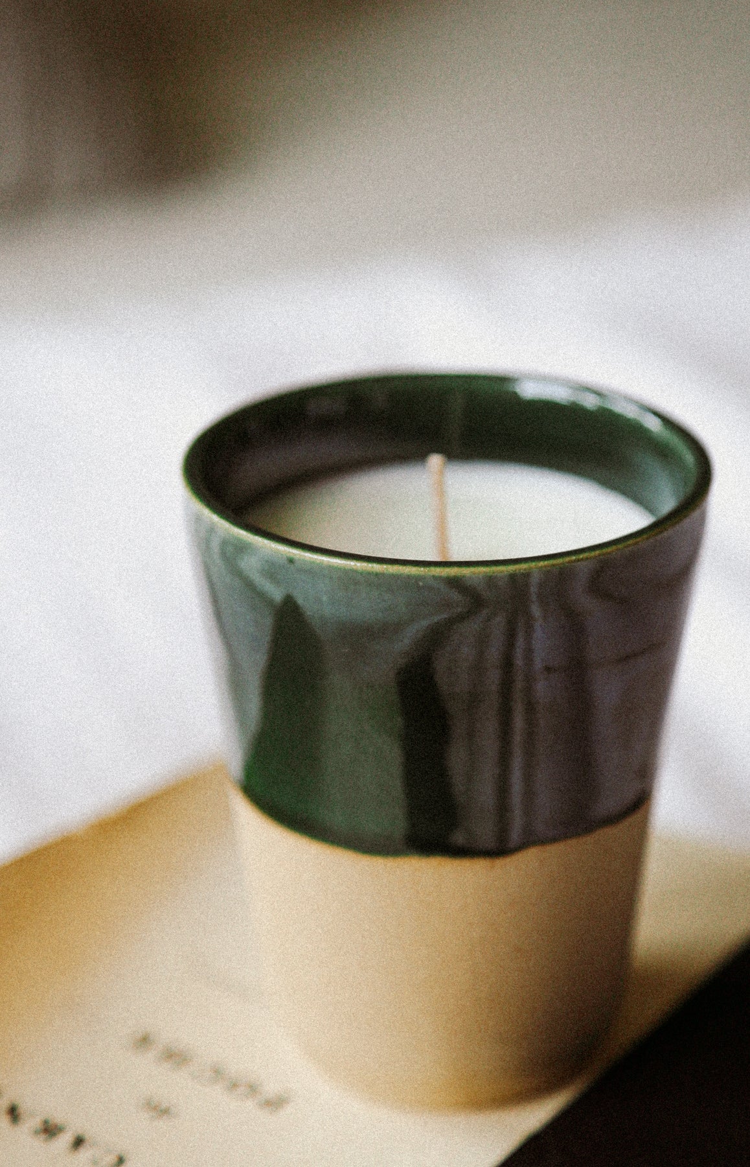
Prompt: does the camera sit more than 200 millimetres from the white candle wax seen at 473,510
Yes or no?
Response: yes

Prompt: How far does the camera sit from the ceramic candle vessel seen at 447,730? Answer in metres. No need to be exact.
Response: 0.26 metres

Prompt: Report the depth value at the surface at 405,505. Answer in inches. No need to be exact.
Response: 12 inches

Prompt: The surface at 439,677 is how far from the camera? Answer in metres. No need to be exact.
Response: 0.25 metres

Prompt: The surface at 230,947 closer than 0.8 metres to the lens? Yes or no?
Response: yes

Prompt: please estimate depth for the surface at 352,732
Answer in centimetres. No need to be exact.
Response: 26 centimetres

